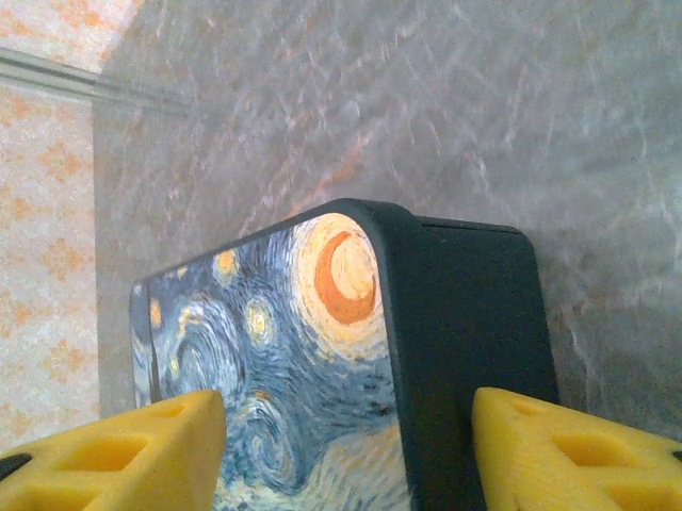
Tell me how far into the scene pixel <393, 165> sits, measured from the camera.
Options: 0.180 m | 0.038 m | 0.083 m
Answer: 0.180 m
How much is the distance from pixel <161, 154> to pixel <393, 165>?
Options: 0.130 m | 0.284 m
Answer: 0.284 m
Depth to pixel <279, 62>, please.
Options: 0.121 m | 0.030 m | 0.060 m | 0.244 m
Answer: 0.244 m
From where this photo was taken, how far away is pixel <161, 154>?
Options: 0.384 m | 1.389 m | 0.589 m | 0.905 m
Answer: 0.384 m
